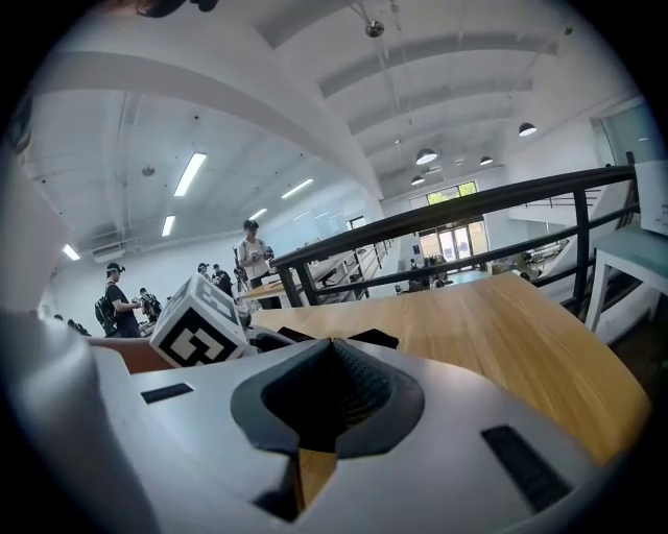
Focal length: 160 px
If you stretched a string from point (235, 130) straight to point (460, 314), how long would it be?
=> 3.93 m
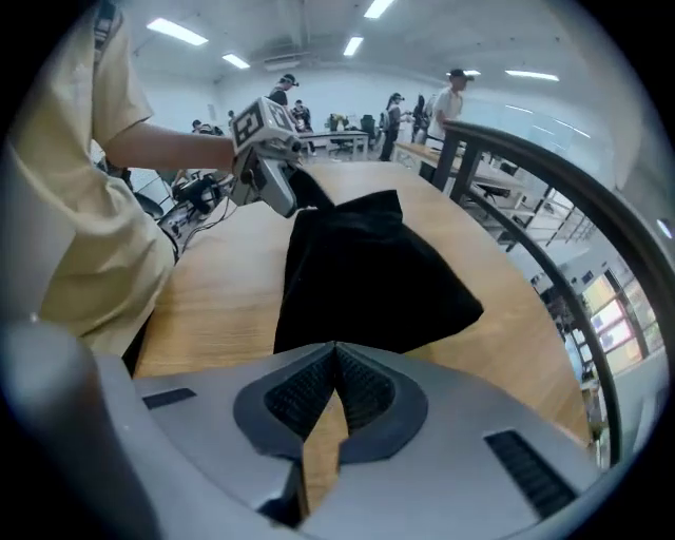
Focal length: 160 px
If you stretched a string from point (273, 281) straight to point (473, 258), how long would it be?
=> 0.38 m
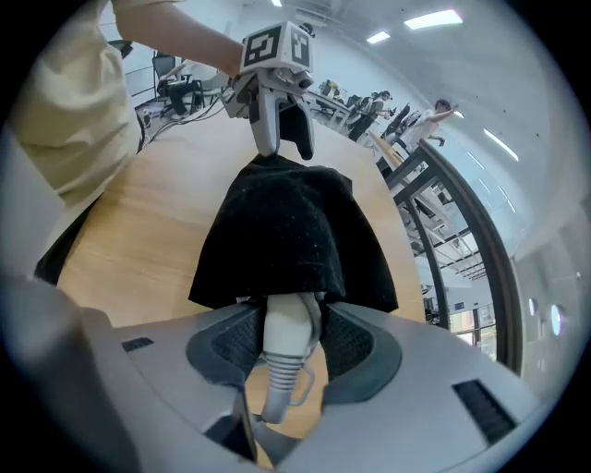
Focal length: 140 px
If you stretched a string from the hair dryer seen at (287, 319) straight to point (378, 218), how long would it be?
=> 0.38 m
